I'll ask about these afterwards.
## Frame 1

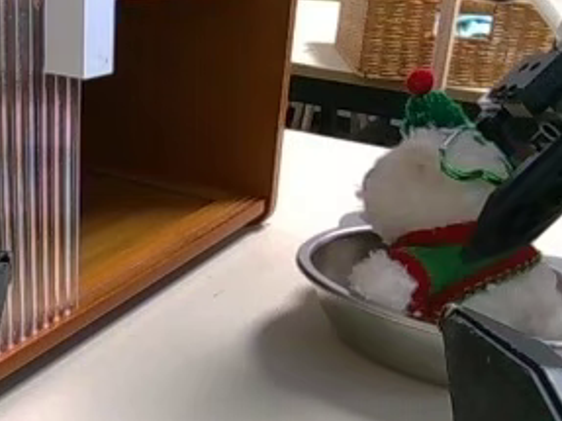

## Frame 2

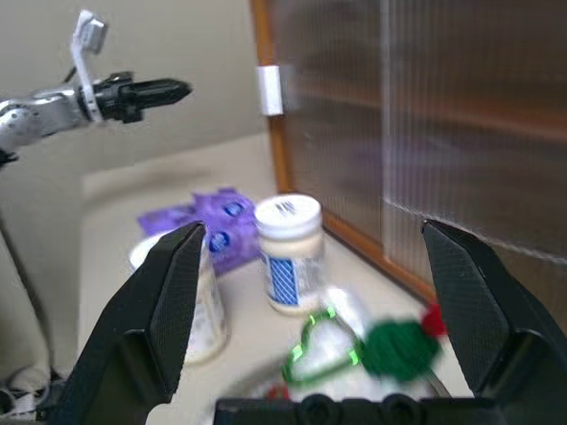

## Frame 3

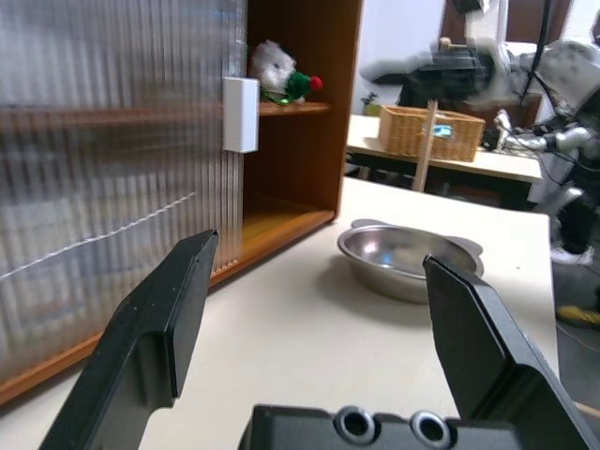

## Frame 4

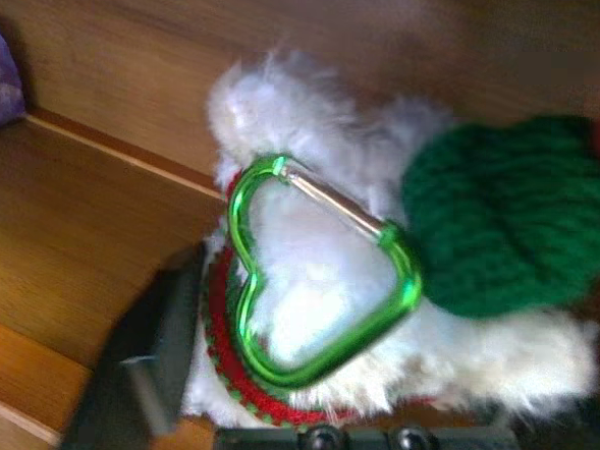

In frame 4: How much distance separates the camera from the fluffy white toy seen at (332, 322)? 7.8 centimeters
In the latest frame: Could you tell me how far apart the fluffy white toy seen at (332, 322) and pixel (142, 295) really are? 3.9 centimeters
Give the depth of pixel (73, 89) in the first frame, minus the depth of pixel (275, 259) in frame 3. -10.5 centimeters
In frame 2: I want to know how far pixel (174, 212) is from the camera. 39.7 centimeters
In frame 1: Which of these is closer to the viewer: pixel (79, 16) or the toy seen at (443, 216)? pixel (79, 16)
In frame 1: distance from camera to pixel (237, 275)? 45.2 centimeters
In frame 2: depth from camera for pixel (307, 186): 46.2 centimeters
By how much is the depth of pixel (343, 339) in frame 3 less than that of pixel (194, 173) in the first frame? 22.7 centimeters
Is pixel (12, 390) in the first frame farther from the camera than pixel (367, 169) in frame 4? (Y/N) Y
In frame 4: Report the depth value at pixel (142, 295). 8.1 centimeters
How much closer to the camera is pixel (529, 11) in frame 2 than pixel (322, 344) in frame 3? 10.8 centimeters
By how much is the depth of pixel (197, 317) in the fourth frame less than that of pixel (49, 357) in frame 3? 14.4 centimeters
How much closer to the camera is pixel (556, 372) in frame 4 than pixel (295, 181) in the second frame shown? 42.1 centimeters
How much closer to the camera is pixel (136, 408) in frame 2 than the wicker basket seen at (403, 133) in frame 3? 98.6 centimeters
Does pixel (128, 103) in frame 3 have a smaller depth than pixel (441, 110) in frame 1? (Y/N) Y
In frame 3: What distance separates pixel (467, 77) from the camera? 34.7 centimeters
